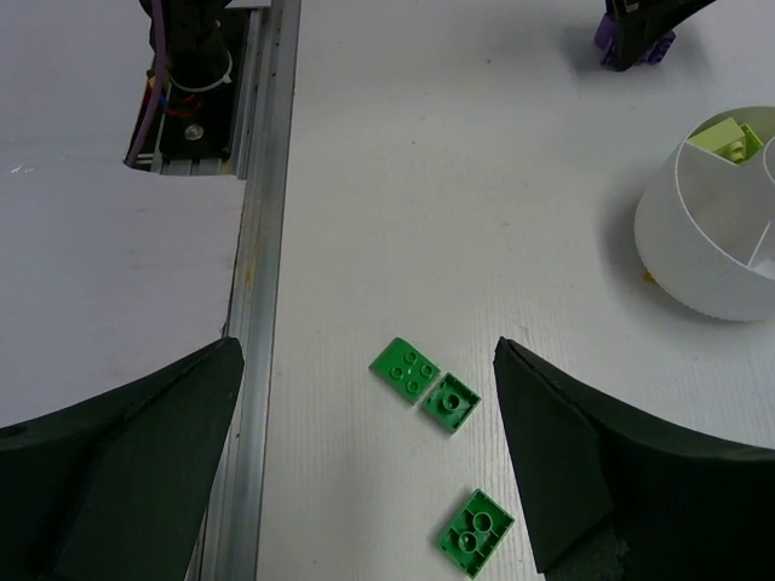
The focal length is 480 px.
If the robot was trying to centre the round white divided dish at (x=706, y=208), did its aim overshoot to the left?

yes

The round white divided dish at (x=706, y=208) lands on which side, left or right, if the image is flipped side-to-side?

left

